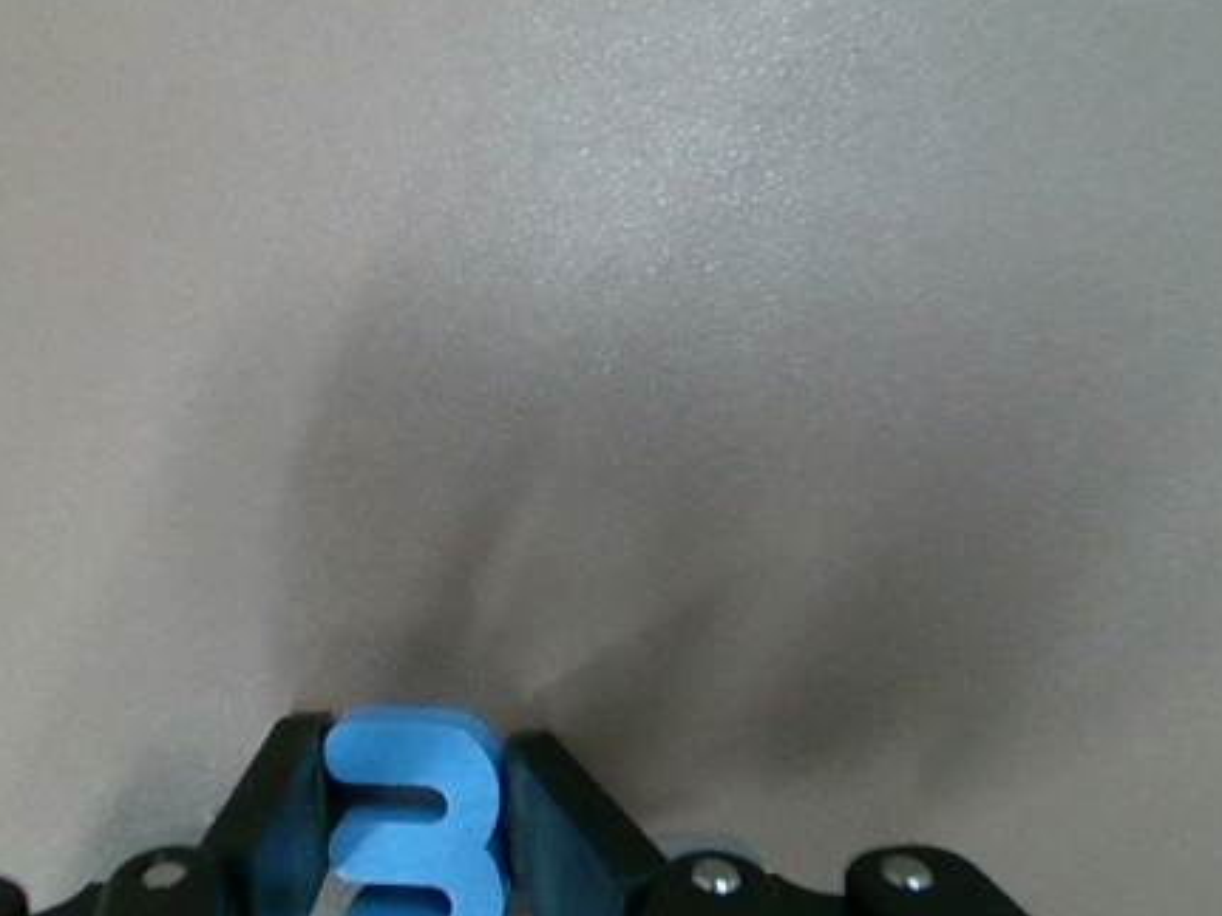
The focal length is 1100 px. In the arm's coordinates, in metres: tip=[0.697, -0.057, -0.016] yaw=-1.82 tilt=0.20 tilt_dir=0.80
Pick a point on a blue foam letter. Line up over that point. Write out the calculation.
Blue foam letter: at (412, 855)
Going straight down, the gripper lands at: (421, 778)
Error right in the image ≈ 0.003 m
Error up in the image ≈ -0.003 m
Image right, in the arm's axes = (cos(yaw), sin(yaw)) = (cos(-1.82), sin(-1.82)) = (-0.247, -0.969)
Image up, in the arm's axes = (-sin(yaw), cos(yaw)) = (0.969, -0.247)
Move = error right × image right + error up × image up = 0.003 × (-0.247, -0.969) + (-0.003) × (0.969, -0.247) = (-0.004, -0.002) m
New position = tip + move = (0.697, -0.057) + (-0.004, -0.002) = (0.693, -0.059) m
Length of the move = √((-0.004)² + (-0.002)²) = 0.004 m
Lined up before the move (within 0.02 m)? 0.004 < 0.02, so yes
